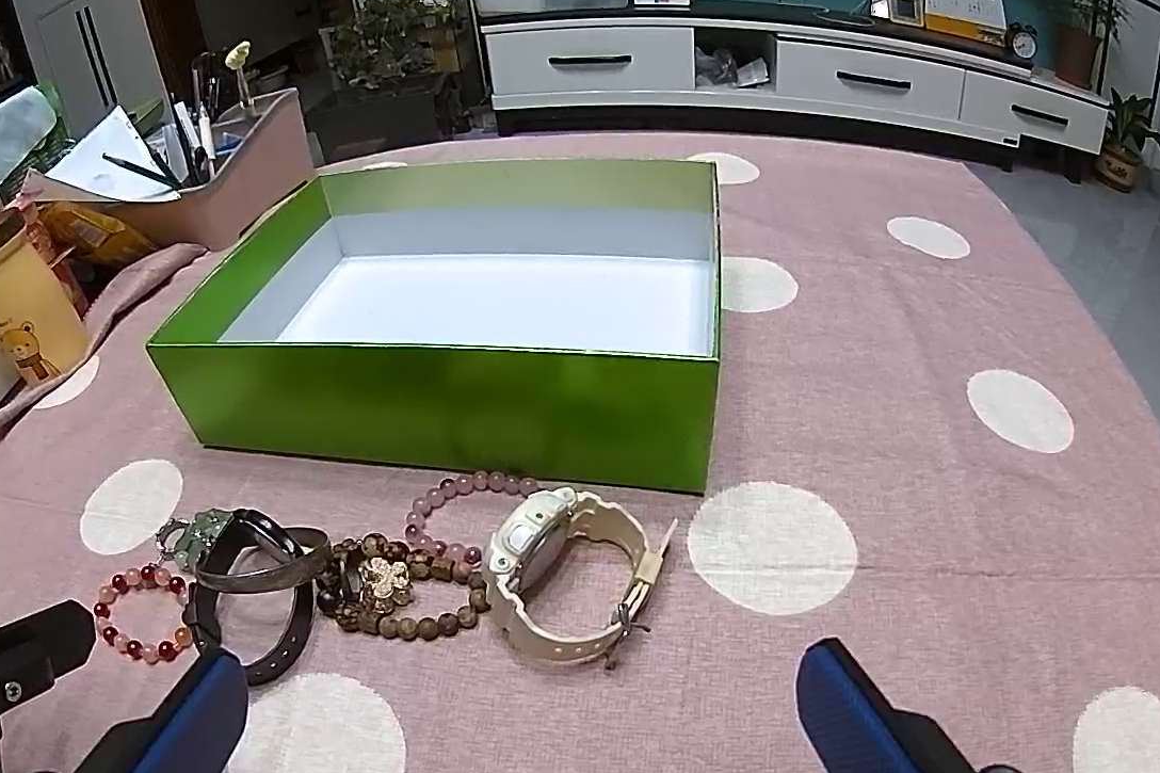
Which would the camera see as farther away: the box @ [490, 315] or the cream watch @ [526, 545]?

The box is farther.

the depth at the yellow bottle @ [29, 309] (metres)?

Around 0.387 m.

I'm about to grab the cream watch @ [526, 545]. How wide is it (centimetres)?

Approximately 5.9 cm.

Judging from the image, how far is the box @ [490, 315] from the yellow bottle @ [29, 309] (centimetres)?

Somewhere around 36.1 cm.

